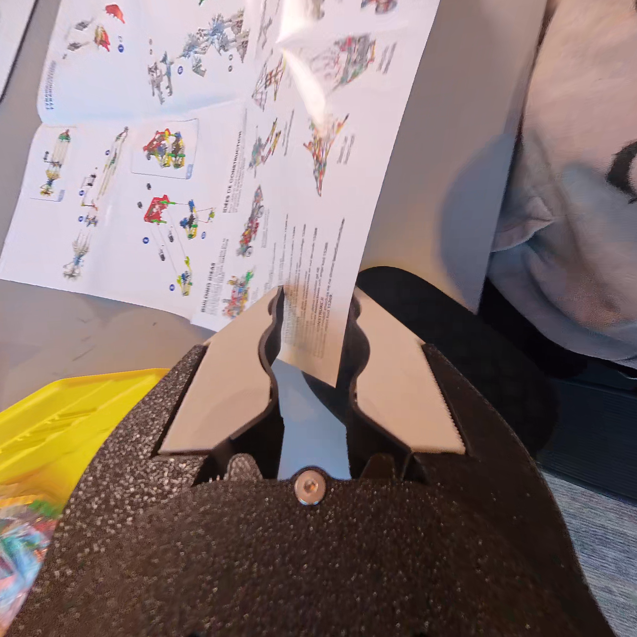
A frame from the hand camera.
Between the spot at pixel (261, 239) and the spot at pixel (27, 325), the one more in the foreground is the spot at pixel (261, 239).
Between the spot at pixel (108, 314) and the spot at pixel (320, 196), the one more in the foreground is the spot at pixel (320, 196).
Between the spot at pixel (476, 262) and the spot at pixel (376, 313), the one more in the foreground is the spot at pixel (376, 313).
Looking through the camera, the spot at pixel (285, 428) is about 226mm away.
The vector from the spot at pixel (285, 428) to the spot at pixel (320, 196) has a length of 182mm.
